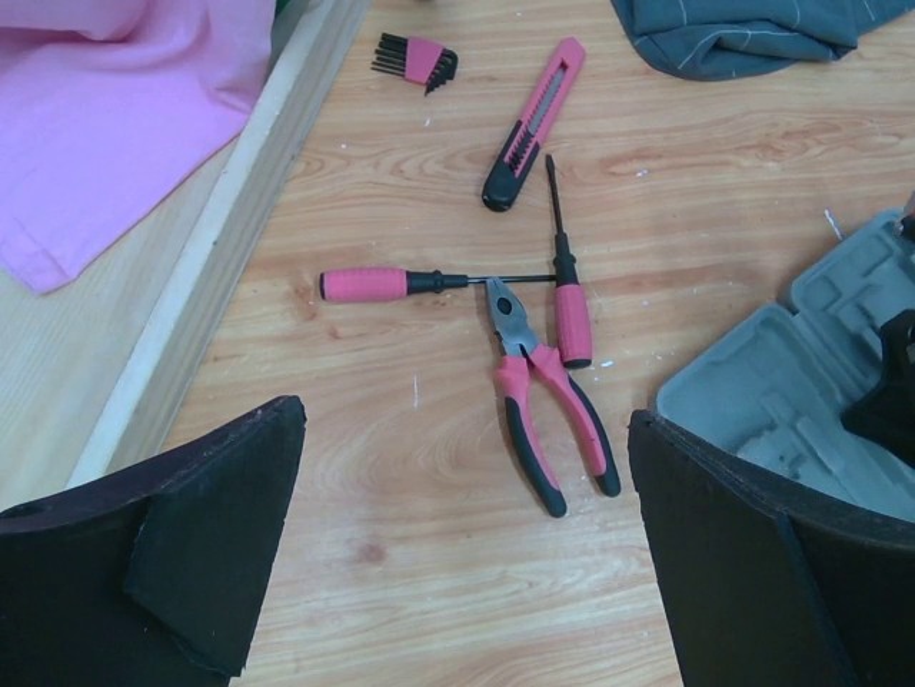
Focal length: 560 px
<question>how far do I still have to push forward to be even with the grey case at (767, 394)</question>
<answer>14.3 cm</answer>
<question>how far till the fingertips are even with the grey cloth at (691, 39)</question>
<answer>37.3 cm</answer>
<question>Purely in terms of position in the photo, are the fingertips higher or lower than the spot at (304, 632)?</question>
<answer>higher</answer>
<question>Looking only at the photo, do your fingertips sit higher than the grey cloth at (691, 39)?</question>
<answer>no</answer>
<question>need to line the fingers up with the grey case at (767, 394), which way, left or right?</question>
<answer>right</answer>
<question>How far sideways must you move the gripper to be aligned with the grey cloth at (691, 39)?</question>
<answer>right 16.4 cm</answer>
